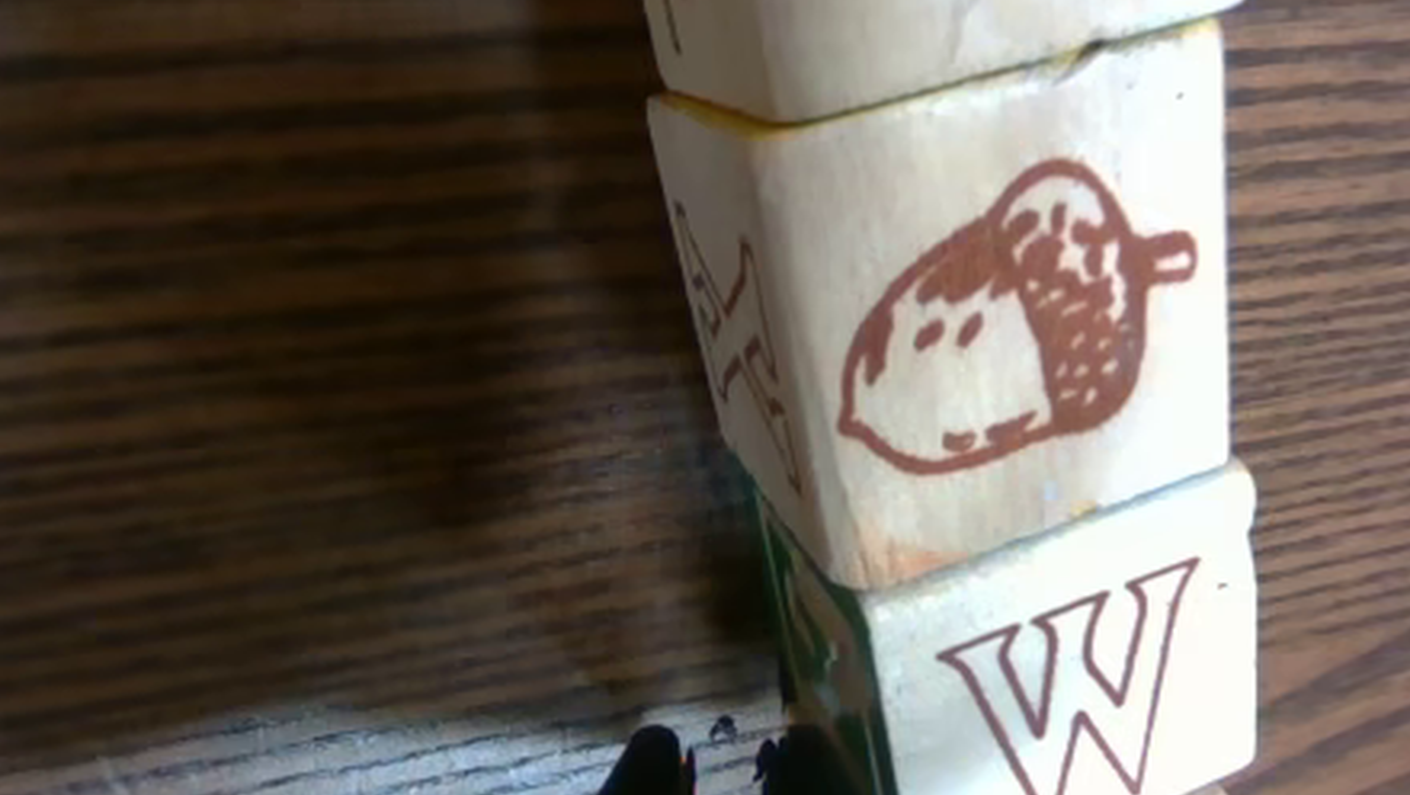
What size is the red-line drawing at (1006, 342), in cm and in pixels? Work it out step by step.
Physical size ≈ 2.0 cm
Endpoints: (921, 473), (1107, 189)
Apparent size = √((1107 - 921)² + (473 - 189)²) = 339 px
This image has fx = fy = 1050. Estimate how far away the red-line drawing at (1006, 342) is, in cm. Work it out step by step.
Distance = focal length × physical size / apparent size = 1050 × 2.0 / 339 = 6.2 cm
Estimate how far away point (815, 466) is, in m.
0.06
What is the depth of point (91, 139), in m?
0.07
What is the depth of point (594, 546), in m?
0.09
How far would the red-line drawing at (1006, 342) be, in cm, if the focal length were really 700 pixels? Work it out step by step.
Distance = focal length × physical size / apparent size = 700 × 2.0 / 339 = 4.1 cm
